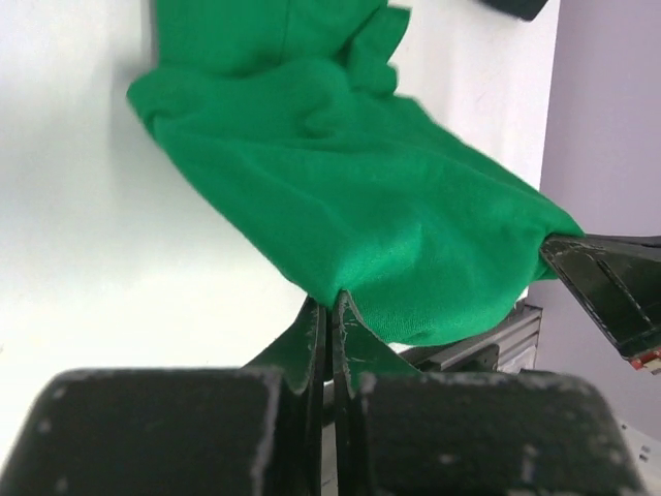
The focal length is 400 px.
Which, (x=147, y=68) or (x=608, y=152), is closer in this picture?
(x=147, y=68)

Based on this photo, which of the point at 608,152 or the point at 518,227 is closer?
the point at 518,227

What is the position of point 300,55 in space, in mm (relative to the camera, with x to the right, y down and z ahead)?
(-24, -141, 291)

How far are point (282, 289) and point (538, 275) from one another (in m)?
0.183

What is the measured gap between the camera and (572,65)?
71.9 centimetres

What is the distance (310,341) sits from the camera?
0.311 ft

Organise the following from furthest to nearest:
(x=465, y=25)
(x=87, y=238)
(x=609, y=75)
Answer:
1. (x=609, y=75)
2. (x=465, y=25)
3. (x=87, y=238)

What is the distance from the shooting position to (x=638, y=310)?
0.246 metres

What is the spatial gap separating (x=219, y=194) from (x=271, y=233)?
0.045 meters

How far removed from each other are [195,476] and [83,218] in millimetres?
227

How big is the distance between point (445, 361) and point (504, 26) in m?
0.450

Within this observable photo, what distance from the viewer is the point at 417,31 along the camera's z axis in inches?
15.69

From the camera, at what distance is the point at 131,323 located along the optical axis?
0.794 feet

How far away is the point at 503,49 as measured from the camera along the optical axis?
534 mm

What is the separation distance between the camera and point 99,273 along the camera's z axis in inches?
8.89

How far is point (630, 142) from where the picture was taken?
2.198 feet

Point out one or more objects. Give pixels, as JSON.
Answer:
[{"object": "cloth", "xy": [351, 197]}]

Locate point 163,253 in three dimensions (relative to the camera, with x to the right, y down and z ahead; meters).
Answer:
(-0.106, 0.003, 0.250)
